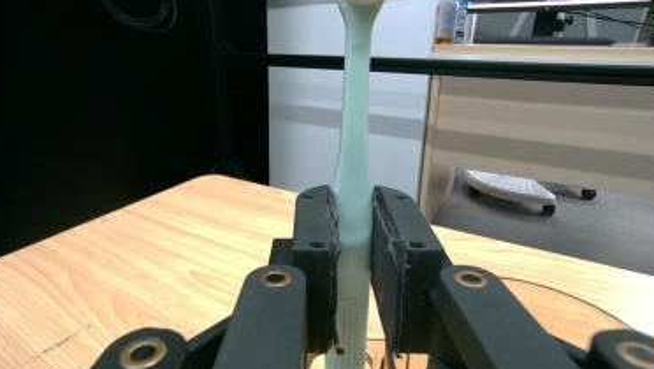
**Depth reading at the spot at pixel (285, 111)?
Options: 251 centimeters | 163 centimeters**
163 centimeters

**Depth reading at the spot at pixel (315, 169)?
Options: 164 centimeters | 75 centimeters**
164 centimeters

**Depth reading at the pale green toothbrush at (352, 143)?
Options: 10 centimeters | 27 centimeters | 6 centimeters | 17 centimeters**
10 centimeters

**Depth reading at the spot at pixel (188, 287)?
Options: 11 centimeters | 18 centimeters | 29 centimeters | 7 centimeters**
29 centimeters

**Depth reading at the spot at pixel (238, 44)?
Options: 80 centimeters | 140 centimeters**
140 centimeters

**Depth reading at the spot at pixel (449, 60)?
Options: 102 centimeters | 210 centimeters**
102 centimeters

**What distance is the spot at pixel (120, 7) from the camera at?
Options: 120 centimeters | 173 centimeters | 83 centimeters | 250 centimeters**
120 centimeters

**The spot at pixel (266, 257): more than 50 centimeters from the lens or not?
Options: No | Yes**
No

